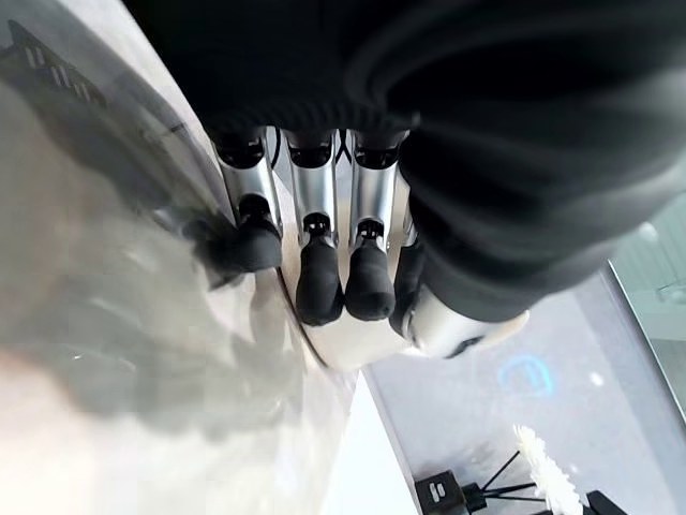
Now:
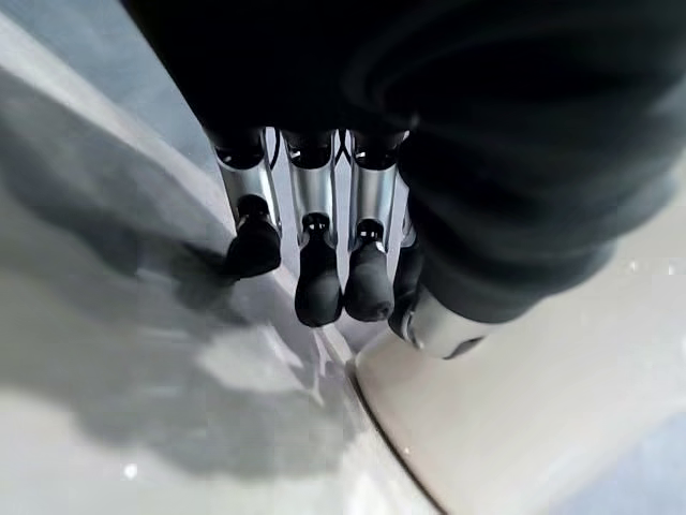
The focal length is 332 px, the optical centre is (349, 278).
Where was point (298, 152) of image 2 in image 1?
on the gripper
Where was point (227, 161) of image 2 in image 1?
on the gripper
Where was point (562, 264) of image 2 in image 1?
on the gripper
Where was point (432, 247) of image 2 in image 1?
on the gripper
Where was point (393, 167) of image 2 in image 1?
on the gripper
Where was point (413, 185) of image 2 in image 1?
on the gripper
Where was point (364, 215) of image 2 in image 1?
on the gripper
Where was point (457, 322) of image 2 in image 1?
on the gripper
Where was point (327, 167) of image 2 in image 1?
on the gripper
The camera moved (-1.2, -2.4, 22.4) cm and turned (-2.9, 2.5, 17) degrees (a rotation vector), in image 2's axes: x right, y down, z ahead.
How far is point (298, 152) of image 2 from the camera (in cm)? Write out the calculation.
Match in image 1: it moves with the camera, so can't triangulate
Depth by eye ≈ 12.5 cm
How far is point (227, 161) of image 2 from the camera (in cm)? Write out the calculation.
Match in image 1: it moves with the camera, so can't triangulate
Depth by eye ≈ 11.7 cm
